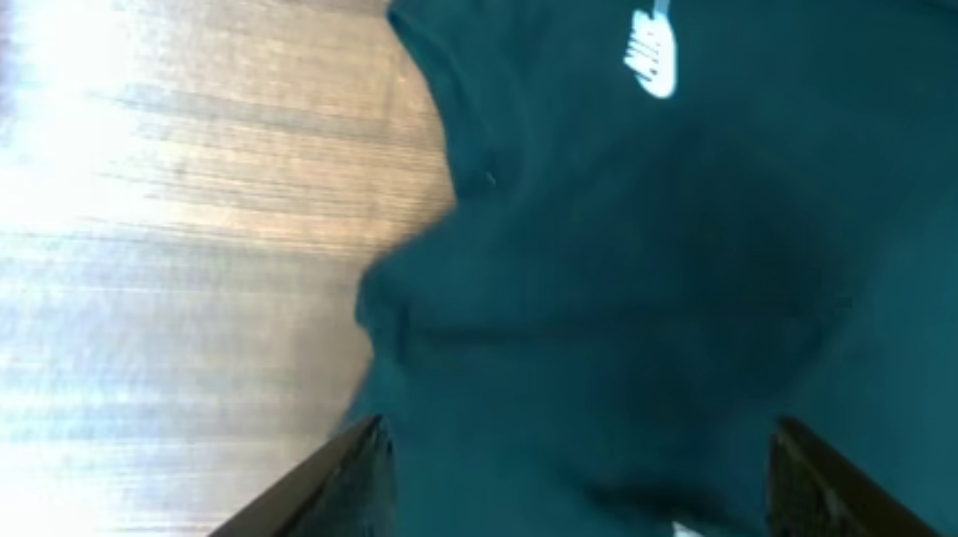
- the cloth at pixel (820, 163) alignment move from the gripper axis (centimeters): 12.5 right, 7.9 down
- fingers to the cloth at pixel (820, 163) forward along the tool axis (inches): 11.0
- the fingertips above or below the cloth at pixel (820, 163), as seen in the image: below
